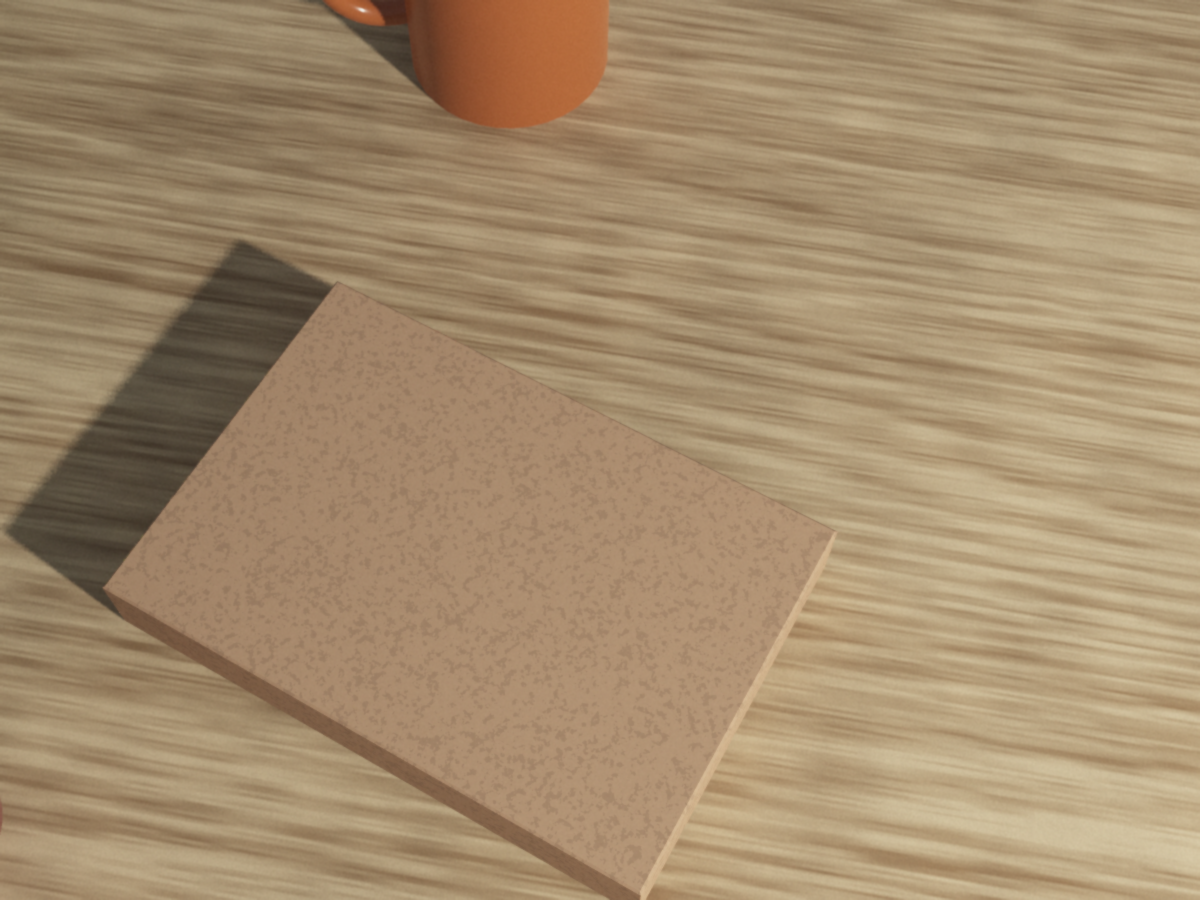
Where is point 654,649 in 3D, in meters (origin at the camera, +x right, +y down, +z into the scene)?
(0.017, 0.062, 0.490)

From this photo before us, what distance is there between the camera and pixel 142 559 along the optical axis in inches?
19.72

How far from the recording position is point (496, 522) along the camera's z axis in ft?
1.669

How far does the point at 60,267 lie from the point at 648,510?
9.67 inches

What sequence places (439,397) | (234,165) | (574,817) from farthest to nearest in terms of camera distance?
(234,165) → (439,397) → (574,817)

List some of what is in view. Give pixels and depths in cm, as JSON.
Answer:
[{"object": "box", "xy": [478, 587], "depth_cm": 49.8}]

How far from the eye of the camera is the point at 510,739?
1.562 feet

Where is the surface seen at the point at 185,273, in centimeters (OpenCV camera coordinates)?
(-15.4, -6.6, 58.7)

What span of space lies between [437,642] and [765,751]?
0.112 metres

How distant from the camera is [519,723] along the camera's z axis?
18.83 inches

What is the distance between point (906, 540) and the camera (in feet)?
1.778

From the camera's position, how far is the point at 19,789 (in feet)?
1.632

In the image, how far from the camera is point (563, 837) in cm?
46.3

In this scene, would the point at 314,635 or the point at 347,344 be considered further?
the point at 347,344

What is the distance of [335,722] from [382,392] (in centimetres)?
11.4

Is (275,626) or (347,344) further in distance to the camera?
(347,344)

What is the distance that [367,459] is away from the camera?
1.701 feet

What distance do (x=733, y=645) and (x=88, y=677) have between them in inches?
8.28
